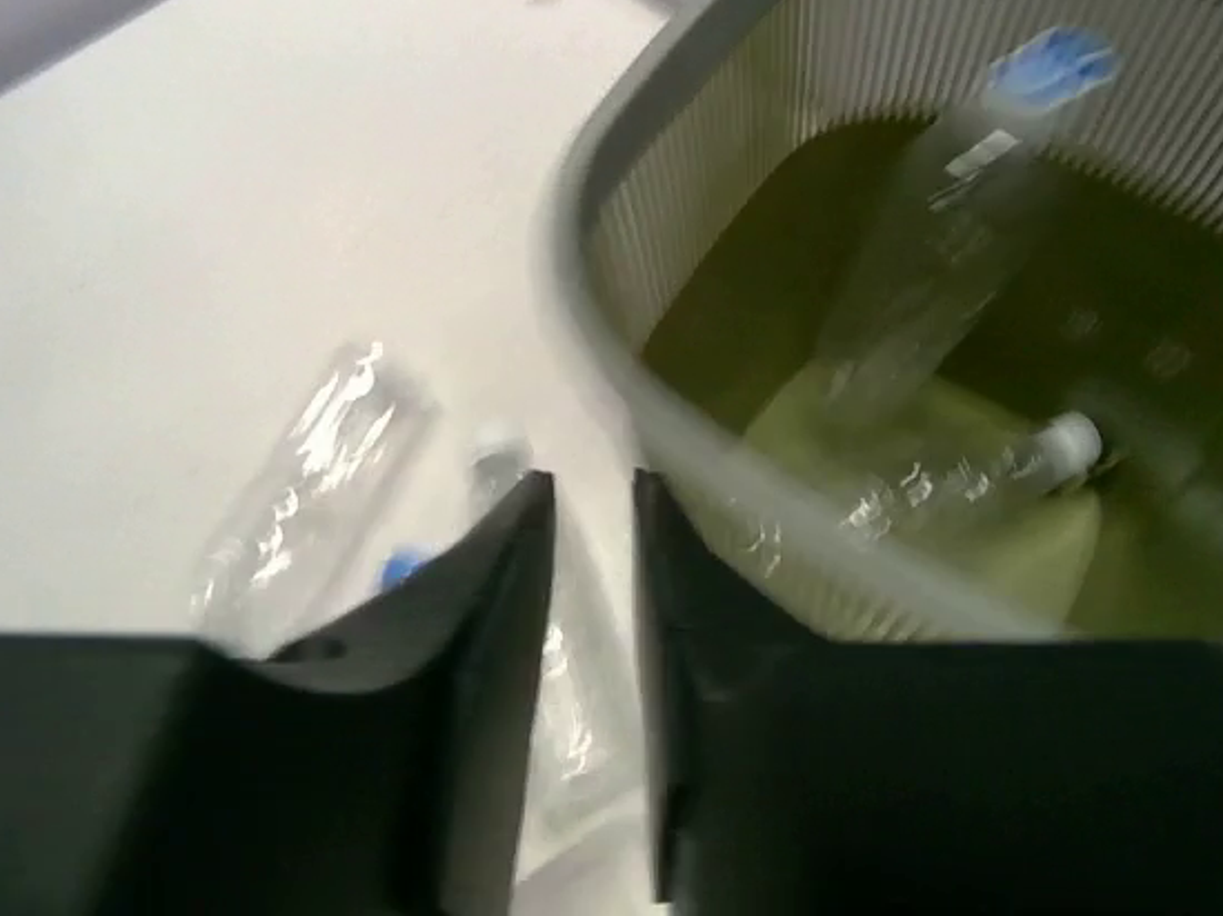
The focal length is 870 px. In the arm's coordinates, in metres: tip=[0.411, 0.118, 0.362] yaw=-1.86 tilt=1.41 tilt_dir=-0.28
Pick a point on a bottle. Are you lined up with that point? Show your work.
Bottle: pixel (970, 203)
Going straight down, the gripper lands at: (673, 760)
Gap right in the image ≈ 0.142 m
Gap up in the image ≈ 0.204 m
Image right, in the arm's axes = (cos(yaw), sin(yaw)) = (cos(-1.86), sin(-1.86)) = (-0.285, -0.958)
Image up, in the arm's axes = (-sin(yaw), cos(yaw)) = (0.958, -0.285)
Move = gap right * image right + gap up * image up = 0.142 * (-0.285, -0.958) + 0.204 * (0.958, -0.285) = (0.155, -0.194) m
New position = tip + move = (0.411, 0.118) + (0.155, -0.194) = (0.566, -0.076) m
Length of the move = sqrt(0.155^2 + (-0.194)^2) = 0.248 m
Lined up (within 0.02 m)? 0.248 >= 0.02, so no
